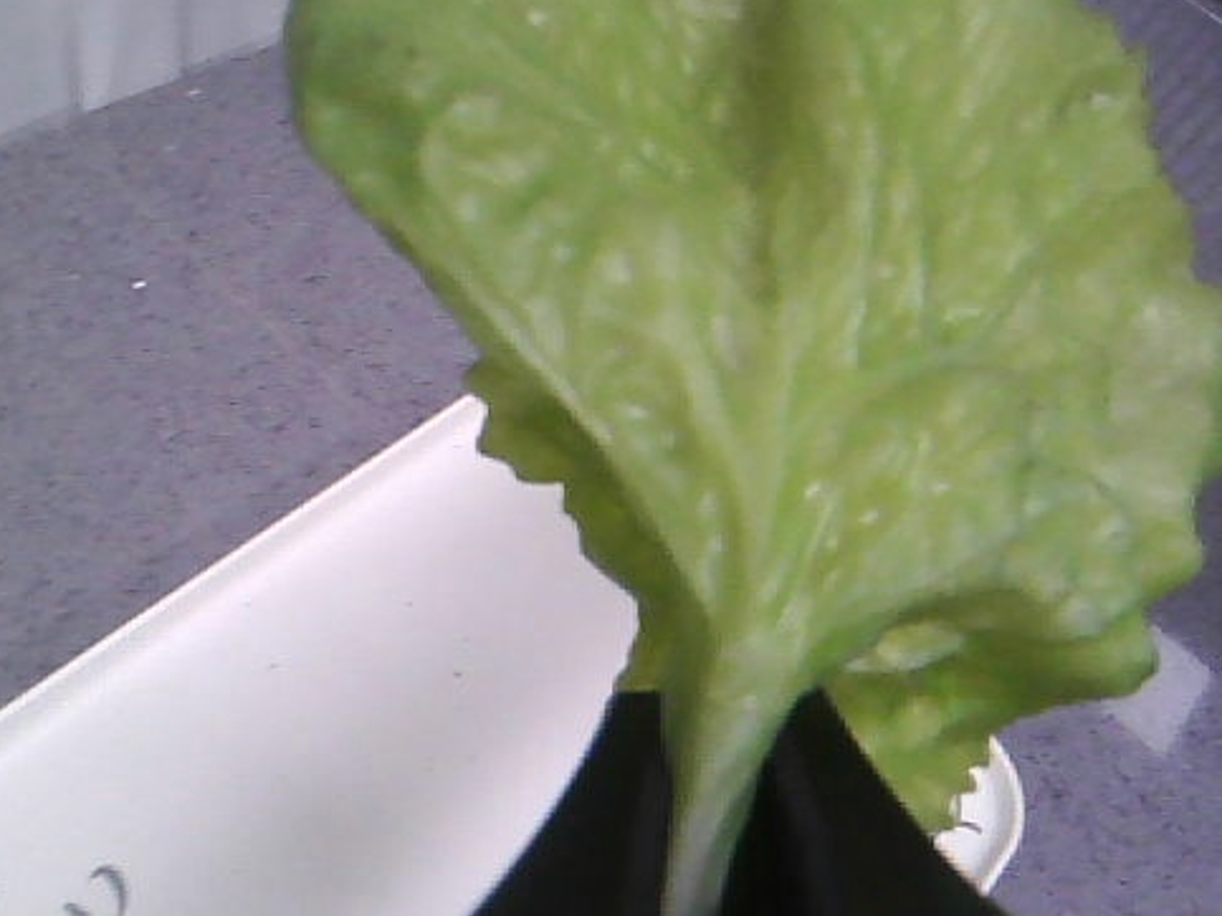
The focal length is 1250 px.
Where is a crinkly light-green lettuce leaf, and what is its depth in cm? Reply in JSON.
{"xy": [795, 218], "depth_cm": 10.7}
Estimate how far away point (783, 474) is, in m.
0.100
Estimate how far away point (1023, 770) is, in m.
0.471
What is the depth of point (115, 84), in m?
0.553
